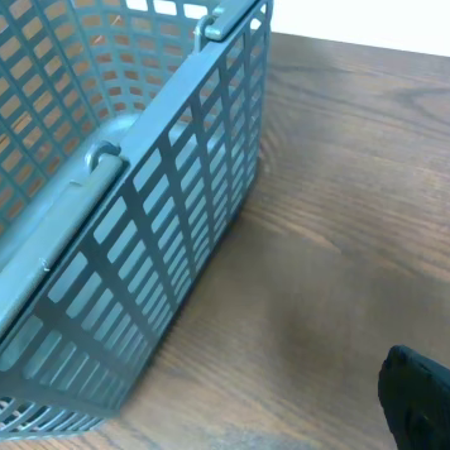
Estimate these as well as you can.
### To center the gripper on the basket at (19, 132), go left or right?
Left.

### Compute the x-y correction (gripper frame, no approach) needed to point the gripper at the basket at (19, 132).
Left 0.183 meters / down 0.037 meters.

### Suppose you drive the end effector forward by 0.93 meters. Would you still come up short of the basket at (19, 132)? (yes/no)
No.

